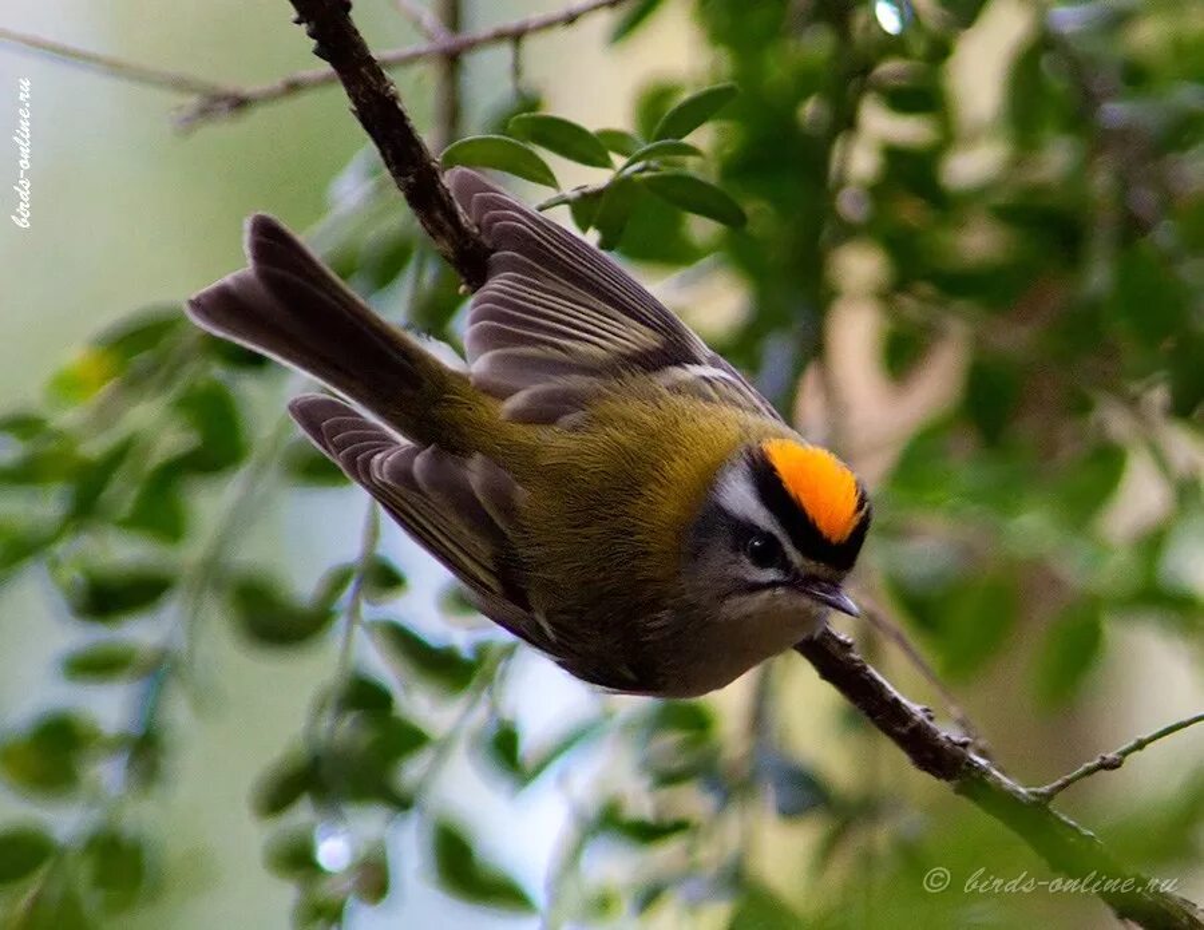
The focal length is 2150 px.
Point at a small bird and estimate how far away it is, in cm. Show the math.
Location: (567, 452)
Edges: (246, 249), (856, 613)
Size in pixels = √((856 - 246)² + (613 - 249)²) = 710 px
Physical size ≈ 8.4 cm
Distance from the camera = focal length · physical size / size in pixels = 2150 · 8.4 / 710 = 25.4 cm
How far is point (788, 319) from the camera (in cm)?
26.0
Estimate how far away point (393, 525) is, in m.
0.258
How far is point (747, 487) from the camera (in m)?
0.253
